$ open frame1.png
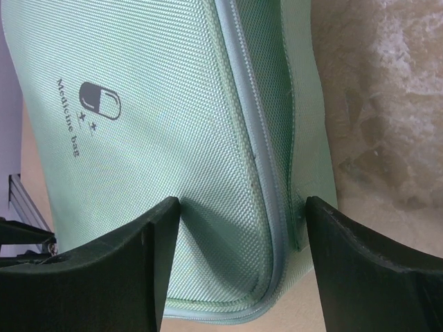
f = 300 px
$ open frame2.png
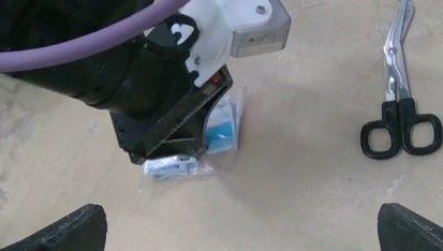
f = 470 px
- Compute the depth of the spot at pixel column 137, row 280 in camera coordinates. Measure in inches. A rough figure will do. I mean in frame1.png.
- Around 4 inches
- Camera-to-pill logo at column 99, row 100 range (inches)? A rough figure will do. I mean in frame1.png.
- Around 7 inches
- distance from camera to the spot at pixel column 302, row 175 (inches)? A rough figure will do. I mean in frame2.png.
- Around 16 inches
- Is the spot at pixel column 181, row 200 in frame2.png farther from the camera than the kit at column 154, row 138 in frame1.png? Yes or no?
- Yes
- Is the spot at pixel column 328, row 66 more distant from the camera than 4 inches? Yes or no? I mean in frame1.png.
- Yes
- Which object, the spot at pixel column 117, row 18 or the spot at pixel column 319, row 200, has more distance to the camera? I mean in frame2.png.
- The spot at pixel column 319, row 200
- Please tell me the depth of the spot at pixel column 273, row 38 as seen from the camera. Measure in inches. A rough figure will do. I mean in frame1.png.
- Around 5 inches
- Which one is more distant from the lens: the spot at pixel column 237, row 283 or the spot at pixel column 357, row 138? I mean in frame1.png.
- The spot at pixel column 357, row 138
